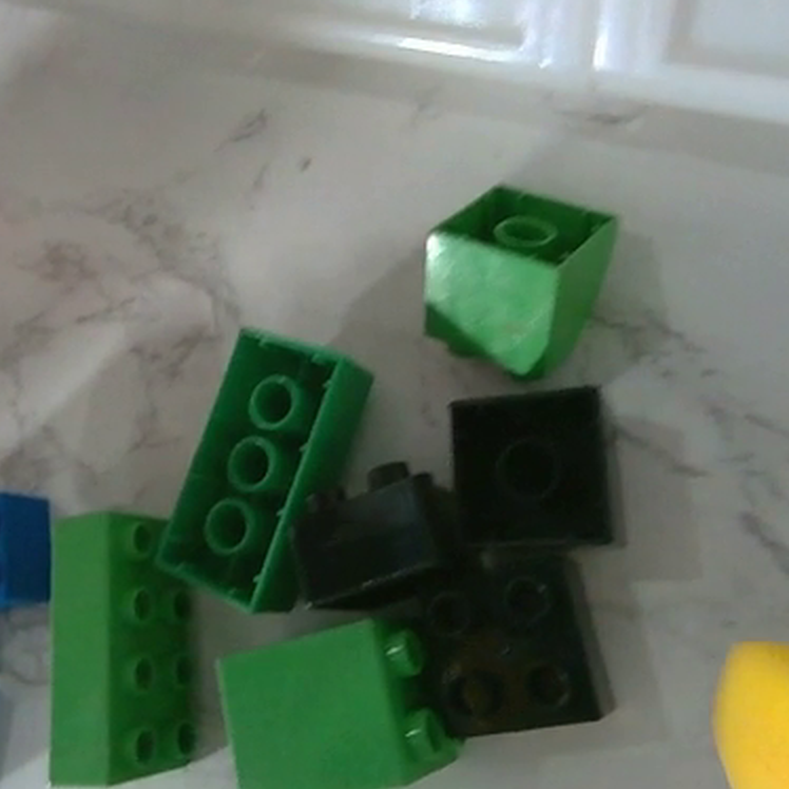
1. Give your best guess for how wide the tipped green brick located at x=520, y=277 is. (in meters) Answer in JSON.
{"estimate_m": 0.040}
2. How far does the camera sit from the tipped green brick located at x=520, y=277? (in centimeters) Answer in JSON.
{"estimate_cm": 17.4}
